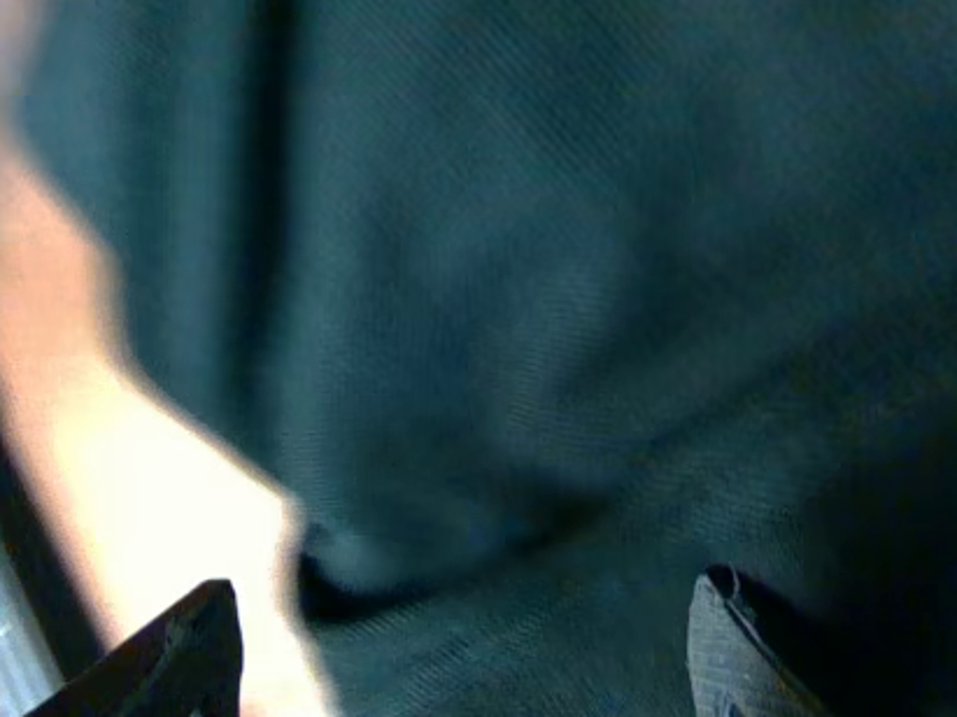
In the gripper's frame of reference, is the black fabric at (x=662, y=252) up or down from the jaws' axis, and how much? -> 0.040 metres up
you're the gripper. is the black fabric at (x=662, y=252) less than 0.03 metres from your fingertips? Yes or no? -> no
